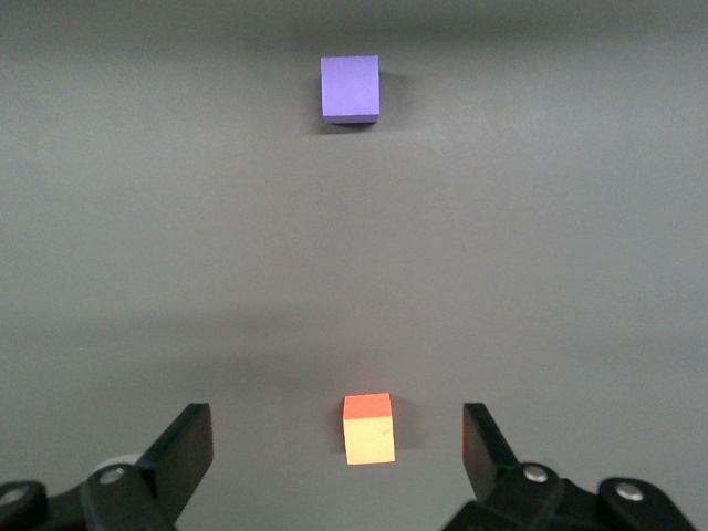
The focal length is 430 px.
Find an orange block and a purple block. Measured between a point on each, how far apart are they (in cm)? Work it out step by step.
Orange block: at (367, 412), depth ≈ 53.8 cm
Purple block: at (350, 77), depth ≈ 45.7 cm
Difference across the image ≈ 38.6 cm
Depth difference = 53.8 - 45.7 = 8.1 cm
Total distance = sqrt(difference across the image^2 + depth difference^2) = sqrt(38.6^2 + 8.1^2) = 39.4 cm
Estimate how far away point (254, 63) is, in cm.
51.0
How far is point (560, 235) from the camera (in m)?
0.541
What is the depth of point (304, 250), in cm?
54.8
